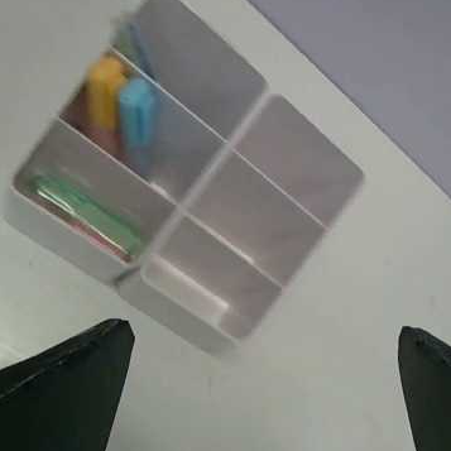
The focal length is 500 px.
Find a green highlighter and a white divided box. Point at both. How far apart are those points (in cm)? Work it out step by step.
Green highlighter: pixel (49, 190), depth ~ 36.7 cm
White divided box: pixel (244, 190), depth ~ 36.0 cm
Gap across the image ~ 14.5 cm
Depth gap = 36.7 - 36.0 = 0.7 cm
Distance = sqrt(gap across the image**2 + depth gap**2) = sqrt(14.5**2 + 0.7**2) = 14.5 cm
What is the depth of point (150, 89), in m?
0.31
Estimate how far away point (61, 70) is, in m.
0.40
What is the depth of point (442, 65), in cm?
48.5
